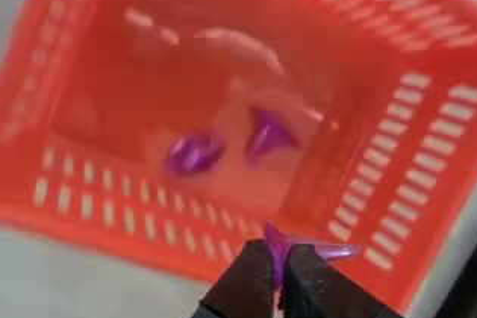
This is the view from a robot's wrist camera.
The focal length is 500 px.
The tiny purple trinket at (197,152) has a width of 2.2 cm.
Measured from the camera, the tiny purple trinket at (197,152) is 19.6 cm away.
